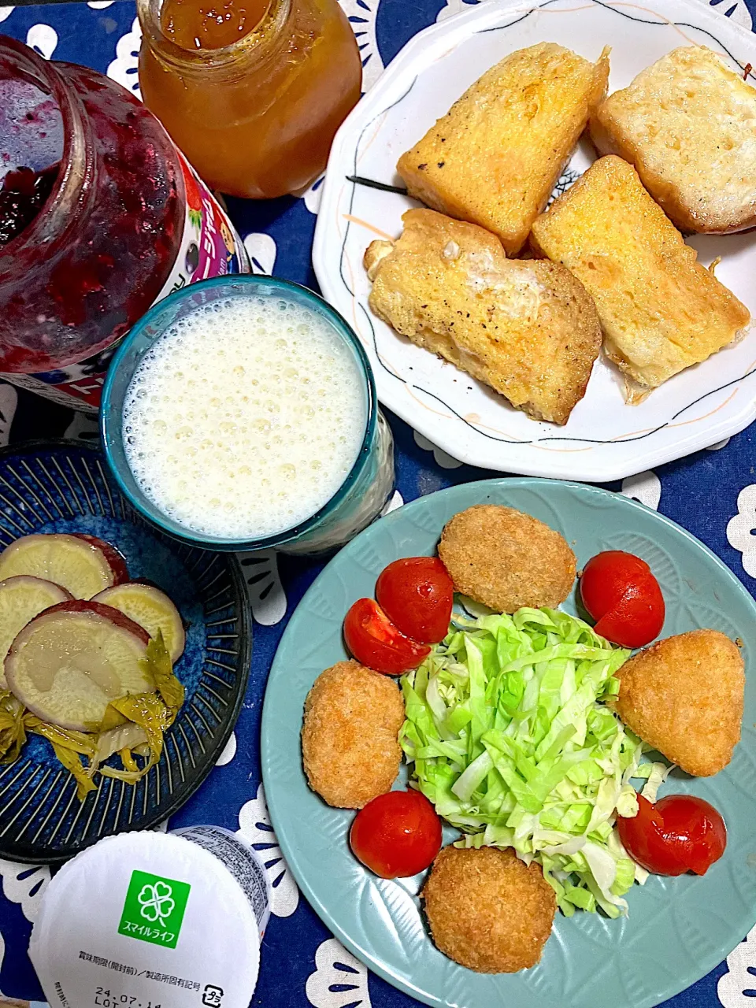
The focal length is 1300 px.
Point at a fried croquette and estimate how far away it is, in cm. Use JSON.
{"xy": [352, 735], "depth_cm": 42.8}
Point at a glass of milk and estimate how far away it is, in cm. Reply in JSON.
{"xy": [247, 418], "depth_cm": 38.9}
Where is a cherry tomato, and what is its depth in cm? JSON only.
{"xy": [674, 835], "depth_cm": 41.7}
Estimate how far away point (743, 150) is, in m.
0.430
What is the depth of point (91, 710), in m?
0.436
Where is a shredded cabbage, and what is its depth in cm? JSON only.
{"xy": [529, 748], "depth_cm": 43.0}
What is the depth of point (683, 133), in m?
0.435
